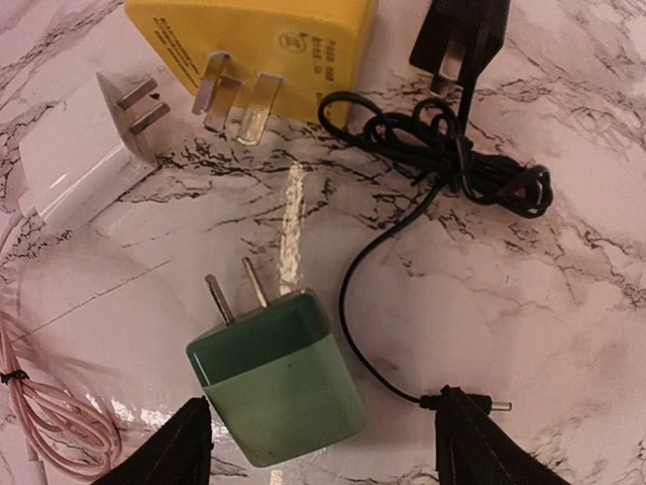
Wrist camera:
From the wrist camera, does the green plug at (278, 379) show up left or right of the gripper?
Confirmed: left.
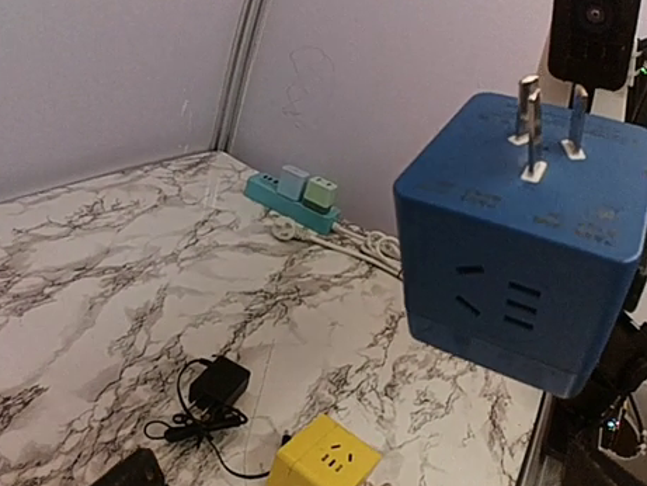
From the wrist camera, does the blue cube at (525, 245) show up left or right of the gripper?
Confirmed: right.
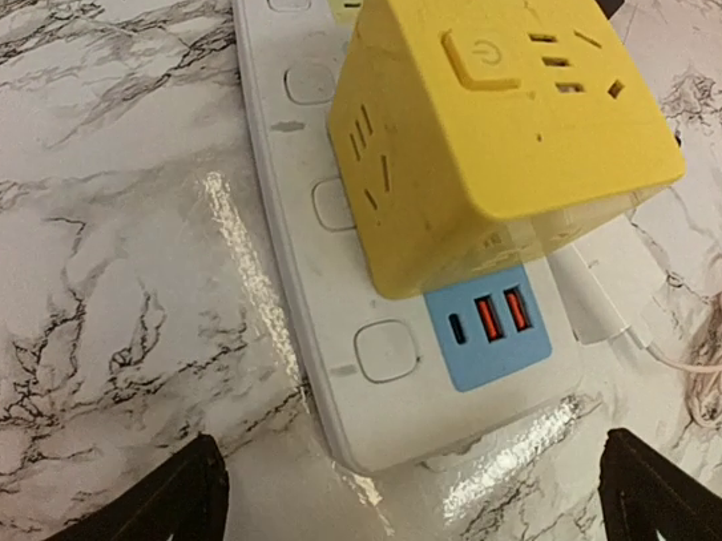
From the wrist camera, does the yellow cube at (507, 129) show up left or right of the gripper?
Confirmed: right.
